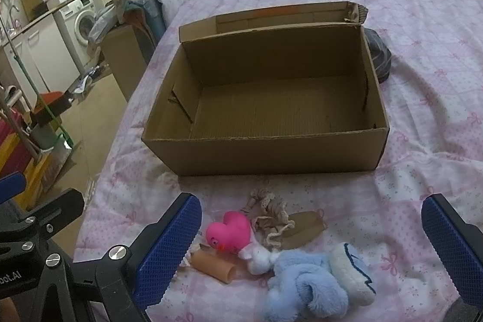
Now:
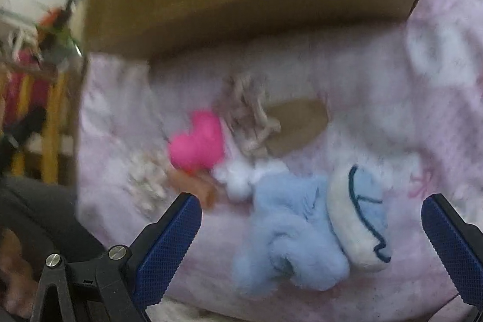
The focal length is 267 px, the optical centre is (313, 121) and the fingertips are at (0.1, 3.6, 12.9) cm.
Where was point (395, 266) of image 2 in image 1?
[379, 318]
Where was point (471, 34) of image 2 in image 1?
[416, 171]
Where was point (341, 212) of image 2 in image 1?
[341, 263]
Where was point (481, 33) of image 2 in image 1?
[423, 170]
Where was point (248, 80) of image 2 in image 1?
[273, 195]
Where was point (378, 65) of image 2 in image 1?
[357, 194]
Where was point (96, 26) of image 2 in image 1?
[155, 128]
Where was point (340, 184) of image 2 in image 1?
[339, 249]
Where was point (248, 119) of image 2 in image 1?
[269, 221]
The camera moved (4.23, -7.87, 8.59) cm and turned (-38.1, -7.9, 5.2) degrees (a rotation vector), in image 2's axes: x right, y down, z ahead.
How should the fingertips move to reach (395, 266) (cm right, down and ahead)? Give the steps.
In image 1: (379, 318)
Lens distortion: too large to triangulate
Estimated depth: about 15.7 cm
Right of the camera: about 5.7 cm
Down from the camera: about 10.0 cm
From the fingertips = (right, down, depth) - fingertips = (5.7, 10.0, 15.7) - (0.1, 3.6, 12.9) = (5.6, 6.4, 2.8) cm
Between the fingers? no
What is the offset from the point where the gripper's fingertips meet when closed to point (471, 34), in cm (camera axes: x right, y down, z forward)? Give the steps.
In image 1: (416, 171)
Lens distortion: too large to triangulate
Estimated depth: about 16.4 cm
Right of the camera: about 11.7 cm
Down from the camera: about -6.4 cm
From the fingertips = (right, down, depth) - fingertips = (11.7, -6.4, 16.4) - (0.1, 3.6, 12.9) = (11.6, -10.0, 3.5) cm
Between the fingers? no
